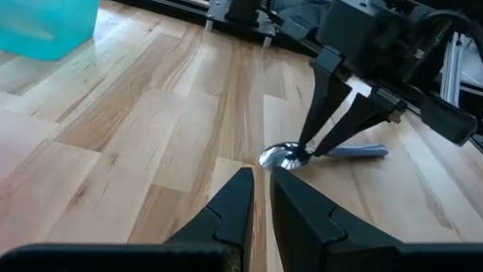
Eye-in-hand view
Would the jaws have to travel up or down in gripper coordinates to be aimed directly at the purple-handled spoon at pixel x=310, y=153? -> down
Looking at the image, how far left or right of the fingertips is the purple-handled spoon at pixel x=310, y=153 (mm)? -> 61 right
